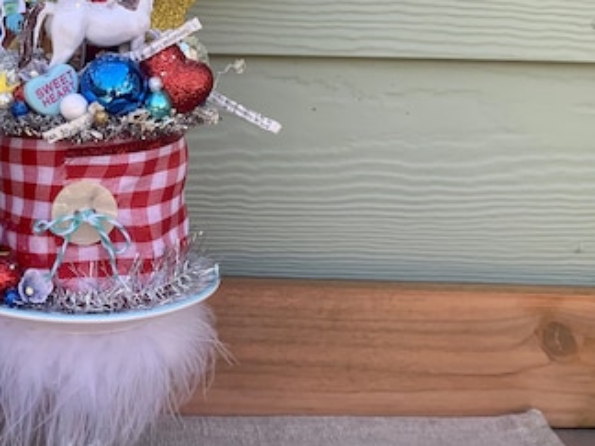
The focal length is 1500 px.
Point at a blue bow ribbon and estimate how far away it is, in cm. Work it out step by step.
Location: (76, 224)
Edges: (33, 226), (133, 241)
Size in pixels = sqrt((133 - 33)^2 + (241 - 226)^2) = 101 px
Real size ≈ 3.7 cm
Depth = focal length * real size / size in pixels = 1500 * 3.7 / 101 = 55.0 cm
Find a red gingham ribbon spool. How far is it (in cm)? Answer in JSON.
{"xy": [118, 180], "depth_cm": 56.4}
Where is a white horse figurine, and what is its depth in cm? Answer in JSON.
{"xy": [107, 13], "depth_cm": 56.8}
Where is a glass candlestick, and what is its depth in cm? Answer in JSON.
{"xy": [74, 434], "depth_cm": 59.5}
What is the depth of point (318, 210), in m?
0.757
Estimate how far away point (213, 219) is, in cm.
75.5
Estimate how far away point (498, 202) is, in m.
0.757
